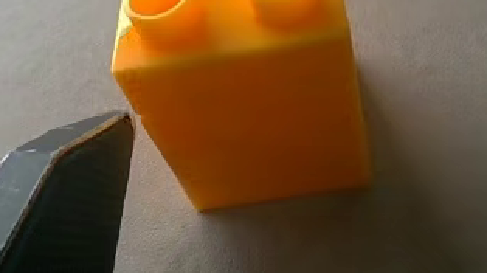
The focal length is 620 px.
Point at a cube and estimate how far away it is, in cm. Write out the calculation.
Position in the image: (242, 51)
Edges: (112, 72), (348, 29)
Size in pixels = sqrt((348 - 112)^2 + (72 - 29)^2) = 240 px
Real size ≈ 3.1 cm
Depth = focal length * real size / size in pixels = 620 * 3.1 / 240 = 8.0 cm
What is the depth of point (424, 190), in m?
0.103
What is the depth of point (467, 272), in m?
0.092
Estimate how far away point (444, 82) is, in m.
0.114
